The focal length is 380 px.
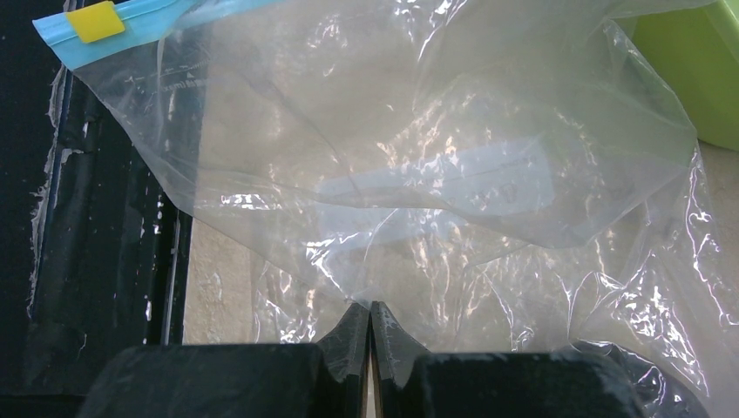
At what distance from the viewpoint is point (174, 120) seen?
0.209m

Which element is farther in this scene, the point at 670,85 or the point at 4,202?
the point at 4,202

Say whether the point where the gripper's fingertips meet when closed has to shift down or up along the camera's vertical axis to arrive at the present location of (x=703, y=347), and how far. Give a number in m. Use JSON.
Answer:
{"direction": "down", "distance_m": 0.029}

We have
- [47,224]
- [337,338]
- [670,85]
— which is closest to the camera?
[337,338]

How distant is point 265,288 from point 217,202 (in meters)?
0.053

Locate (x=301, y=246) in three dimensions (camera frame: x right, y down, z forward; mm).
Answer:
(-39, 17, 199)

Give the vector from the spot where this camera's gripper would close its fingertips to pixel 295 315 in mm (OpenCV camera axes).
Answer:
(-39, 17, 50)

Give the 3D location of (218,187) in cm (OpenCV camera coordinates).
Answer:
(-8.5, -1.4, 20.4)

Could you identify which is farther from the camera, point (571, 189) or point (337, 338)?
point (571, 189)

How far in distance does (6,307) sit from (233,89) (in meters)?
0.165

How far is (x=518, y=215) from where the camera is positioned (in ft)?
0.643

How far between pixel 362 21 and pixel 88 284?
0.205 m

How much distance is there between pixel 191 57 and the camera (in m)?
0.212

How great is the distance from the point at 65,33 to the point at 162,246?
111 mm

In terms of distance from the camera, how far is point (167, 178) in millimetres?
205

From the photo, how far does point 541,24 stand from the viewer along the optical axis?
0.681 ft

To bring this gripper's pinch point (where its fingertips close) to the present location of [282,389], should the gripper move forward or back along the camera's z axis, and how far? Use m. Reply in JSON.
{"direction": "back", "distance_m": 0.115}

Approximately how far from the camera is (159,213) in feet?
0.668

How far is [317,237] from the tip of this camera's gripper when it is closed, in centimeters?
6.4

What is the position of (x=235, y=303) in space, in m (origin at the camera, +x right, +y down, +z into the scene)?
(-0.074, 0.048, 0.200)

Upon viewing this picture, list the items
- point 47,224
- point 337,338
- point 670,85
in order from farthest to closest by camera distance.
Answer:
point 47,224, point 670,85, point 337,338

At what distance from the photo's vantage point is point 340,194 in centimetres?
20.2

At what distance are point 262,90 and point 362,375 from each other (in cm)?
18.1

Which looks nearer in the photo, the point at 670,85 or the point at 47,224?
the point at 670,85

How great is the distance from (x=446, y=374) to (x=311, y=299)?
0.563 feet

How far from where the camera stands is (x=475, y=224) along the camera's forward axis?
7.76 inches

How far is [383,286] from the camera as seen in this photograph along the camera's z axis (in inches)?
7.68
